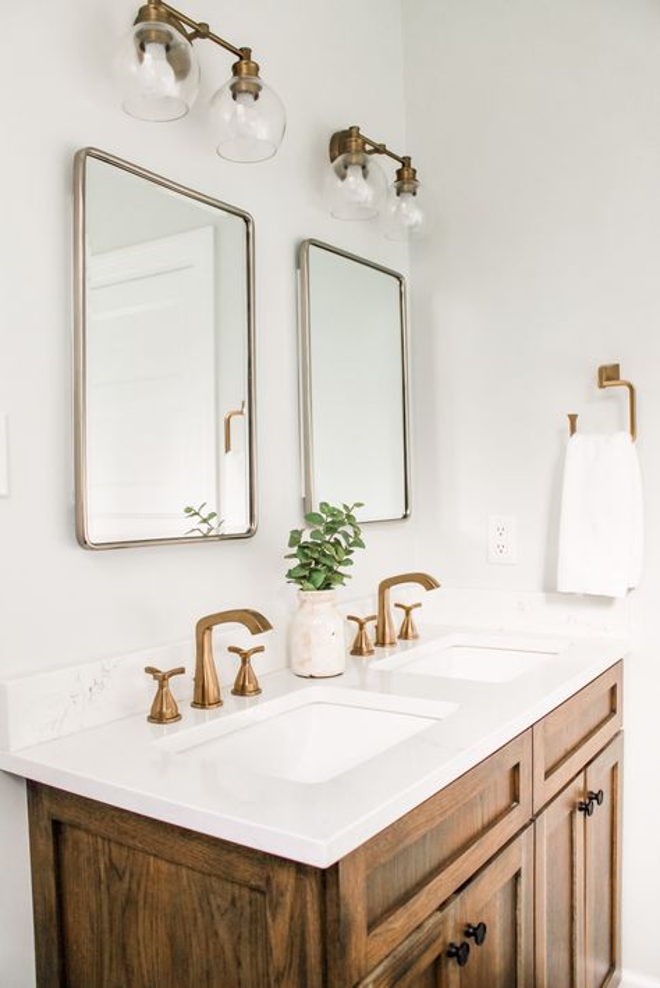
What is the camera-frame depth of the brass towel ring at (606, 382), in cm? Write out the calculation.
Opposite edges: (618, 364), (571, 435)
Actual span across the view ≈ 19.5 cm
Span in pixels = √((618 - 571)² + (435 - 364)²) = 85 px
Focal length ≈ 800 px
Depth = focal length × actual span / span in pixels = 800 × 19.5 / 85 = 183.5 cm
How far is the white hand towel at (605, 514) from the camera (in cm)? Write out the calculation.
Opposite edges: (605, 433), (598, 596)
Actual span across the view ≈ 36.4 cm
Span in pixels = √((605 - 598)² + (596 - 433)²) = 163 px
Depth = focal length × actual span / span in pixels = 800 × 36.4 / 163 = 178.7 cm
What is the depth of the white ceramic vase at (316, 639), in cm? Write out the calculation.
Opposite edges: (317, 590), (317, 678)
Actual span across the view ≈ 16.9 cm
Span in pixels = 678 - 590 = 88 px
Depth = focal length × actual span / span in pixels = 800 × 16.9 / 88 = 153.6 cm
